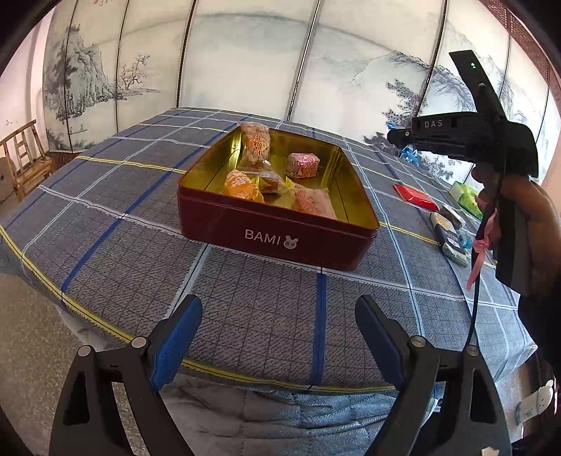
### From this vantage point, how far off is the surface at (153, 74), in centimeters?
65.8 centimeters.

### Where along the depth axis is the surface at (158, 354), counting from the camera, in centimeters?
6.0 centimeters.

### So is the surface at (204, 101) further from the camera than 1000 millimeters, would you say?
No.

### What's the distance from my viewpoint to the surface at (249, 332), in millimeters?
136 millimeters.

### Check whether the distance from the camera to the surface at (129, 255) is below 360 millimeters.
Yes.

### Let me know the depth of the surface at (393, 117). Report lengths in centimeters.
68.8 centimeters.

